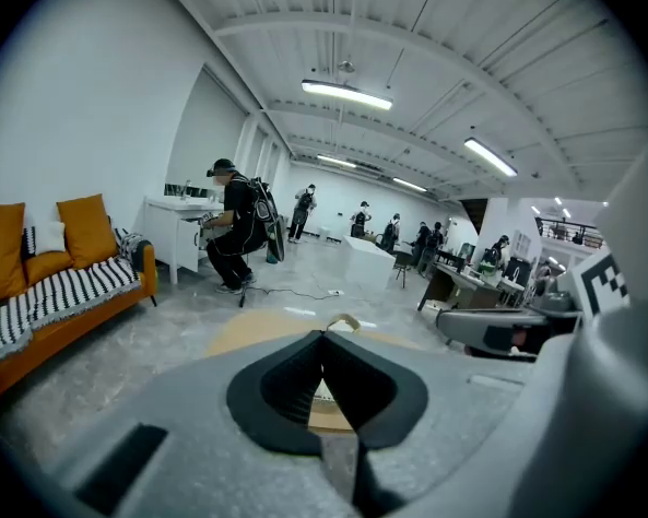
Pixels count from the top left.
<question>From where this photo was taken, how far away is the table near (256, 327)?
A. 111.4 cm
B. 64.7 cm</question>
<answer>B</answer>
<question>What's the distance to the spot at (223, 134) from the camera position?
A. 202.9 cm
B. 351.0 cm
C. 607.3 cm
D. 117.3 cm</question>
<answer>A</answer>
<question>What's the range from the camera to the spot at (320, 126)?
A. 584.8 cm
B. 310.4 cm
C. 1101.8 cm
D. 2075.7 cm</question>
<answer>B</answer>
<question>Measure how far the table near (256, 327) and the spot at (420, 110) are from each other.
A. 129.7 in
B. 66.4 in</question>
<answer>A</answer>
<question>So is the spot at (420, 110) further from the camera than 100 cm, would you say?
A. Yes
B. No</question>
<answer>A</answer>
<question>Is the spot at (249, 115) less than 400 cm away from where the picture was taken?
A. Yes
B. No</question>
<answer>A</answer>
